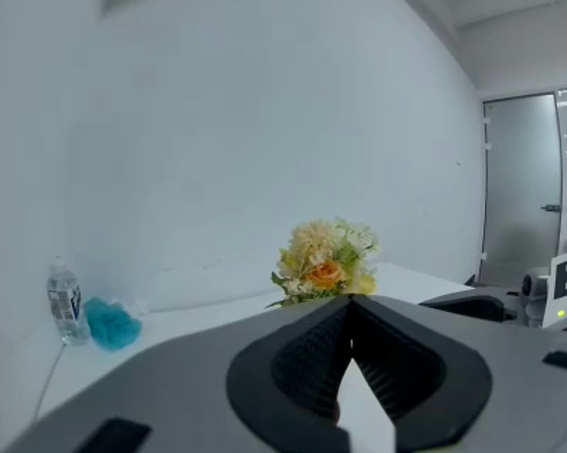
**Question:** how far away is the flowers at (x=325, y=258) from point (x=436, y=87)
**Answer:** 1513 mm

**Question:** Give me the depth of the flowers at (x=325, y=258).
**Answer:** 242 mm

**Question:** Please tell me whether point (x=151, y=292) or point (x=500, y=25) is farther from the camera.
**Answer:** point (x=500, y=25)

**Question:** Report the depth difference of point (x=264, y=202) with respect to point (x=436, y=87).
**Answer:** -309 mm

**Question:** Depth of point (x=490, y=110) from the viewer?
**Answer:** 1307 mm

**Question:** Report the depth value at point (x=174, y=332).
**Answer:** 525 mm

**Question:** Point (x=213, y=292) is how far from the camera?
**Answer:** 663 mm

